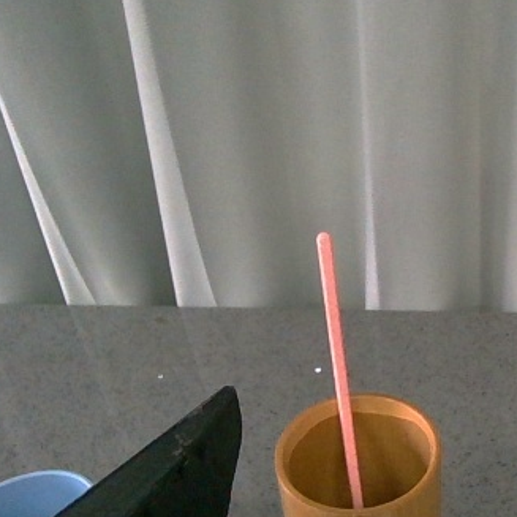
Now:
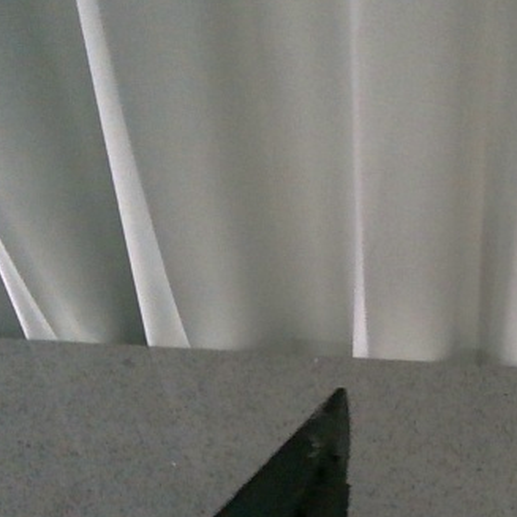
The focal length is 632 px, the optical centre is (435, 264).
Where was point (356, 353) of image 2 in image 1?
[368, 304]
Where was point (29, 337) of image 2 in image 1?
[69, 302]
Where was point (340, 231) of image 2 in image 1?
[352, 190]
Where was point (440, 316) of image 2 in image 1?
[445, 267]
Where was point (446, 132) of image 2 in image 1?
[444, 89]
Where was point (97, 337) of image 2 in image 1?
[131, 298]
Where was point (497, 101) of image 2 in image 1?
[488, 61]
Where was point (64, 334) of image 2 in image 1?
[101, 296]
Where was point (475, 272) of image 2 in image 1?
[475, 224]
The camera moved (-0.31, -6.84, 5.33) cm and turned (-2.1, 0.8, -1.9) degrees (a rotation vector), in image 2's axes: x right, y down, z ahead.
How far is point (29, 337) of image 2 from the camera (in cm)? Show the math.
Match in image 1: (69, 302)
Lens distortion: too large to triangulate
Depth by eye: about 61.2 cm
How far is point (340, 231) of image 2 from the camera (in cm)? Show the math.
Match in image 1: (352, 190)
Lens distortion: small
Without the rotation = (352, 190) rotated by (2.1, -0.8, 1.9) degrees = (345, 163)
Shift in y = 163 - 231 = -68 px
Pixels from centre = 163 - 264 = -101 px
Depth = (focal length * move down - pixels from centre * move ahead) / shift = (632 * (-6.84) - (-101) * 5.33) / (-68) = (-4322.88 - (-538.33)) / (-68) = -3784.55 / (-68) = 55.7 cm
